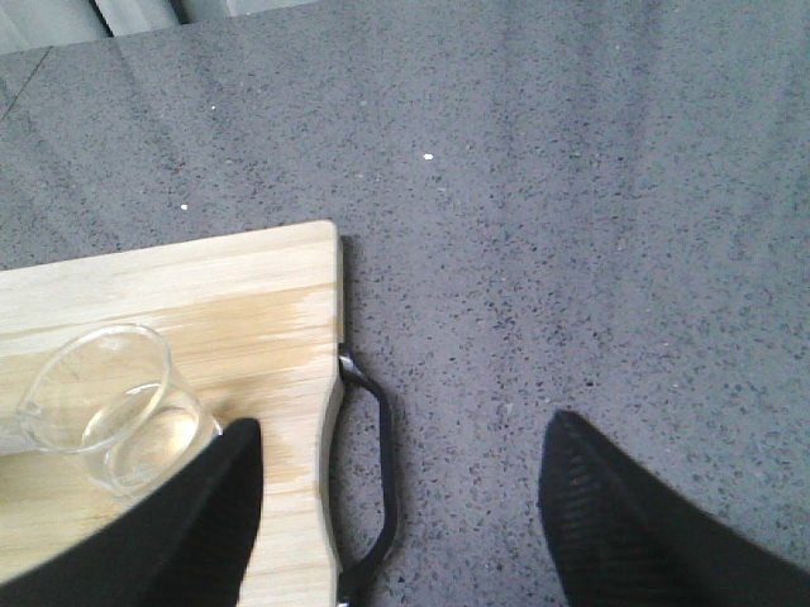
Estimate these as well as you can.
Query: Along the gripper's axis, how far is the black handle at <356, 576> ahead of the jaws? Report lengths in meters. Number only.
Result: 0.065
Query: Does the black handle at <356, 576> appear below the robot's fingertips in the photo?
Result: Yes
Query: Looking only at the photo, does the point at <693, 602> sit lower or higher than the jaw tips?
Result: Lower
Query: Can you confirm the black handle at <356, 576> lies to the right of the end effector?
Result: No
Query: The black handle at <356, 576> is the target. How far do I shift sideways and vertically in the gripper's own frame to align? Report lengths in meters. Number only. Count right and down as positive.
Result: [-0.018, 0.094]
